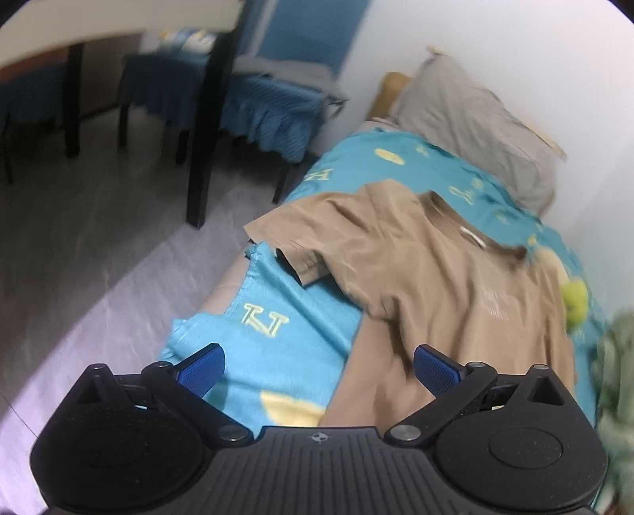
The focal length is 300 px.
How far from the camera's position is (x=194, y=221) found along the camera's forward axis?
83.9 centimetres

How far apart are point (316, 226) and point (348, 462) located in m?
0.30

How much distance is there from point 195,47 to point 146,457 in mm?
1244

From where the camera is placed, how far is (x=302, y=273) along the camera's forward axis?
26.7 cm

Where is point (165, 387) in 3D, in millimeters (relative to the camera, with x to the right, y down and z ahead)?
(-46, 34, 77)

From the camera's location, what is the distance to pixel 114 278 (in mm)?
639

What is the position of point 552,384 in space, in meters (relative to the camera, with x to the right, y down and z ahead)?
(0.078, 0.036, 0.071)

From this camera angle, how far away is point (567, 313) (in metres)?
0.44

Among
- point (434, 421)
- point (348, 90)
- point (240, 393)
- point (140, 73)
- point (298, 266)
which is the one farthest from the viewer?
point (348, 90)

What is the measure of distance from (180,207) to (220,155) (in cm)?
39.5

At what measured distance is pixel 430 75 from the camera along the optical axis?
0.79 meters

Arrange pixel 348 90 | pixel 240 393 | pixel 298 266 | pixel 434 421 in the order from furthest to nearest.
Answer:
1. pixel 348 90
2. pixel 298 266
3. pixel 240 393
4. pixel 434 421

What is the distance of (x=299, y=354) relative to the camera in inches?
8.71

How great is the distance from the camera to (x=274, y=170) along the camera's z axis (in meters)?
1.20

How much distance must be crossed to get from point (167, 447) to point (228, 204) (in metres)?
1.01

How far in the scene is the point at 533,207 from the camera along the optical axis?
88.7 cm

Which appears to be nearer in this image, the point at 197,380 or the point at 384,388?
the point at 197,380

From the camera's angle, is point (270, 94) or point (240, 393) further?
point (270, 94)

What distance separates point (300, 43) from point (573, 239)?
1.55 meters

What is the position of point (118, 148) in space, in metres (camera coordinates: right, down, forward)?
(-0.861, -0.548, 0.968)

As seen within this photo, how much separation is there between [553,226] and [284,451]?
156.8 cm

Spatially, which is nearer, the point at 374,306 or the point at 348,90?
the point at 374,306

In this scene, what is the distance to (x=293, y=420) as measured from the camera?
18.3cm
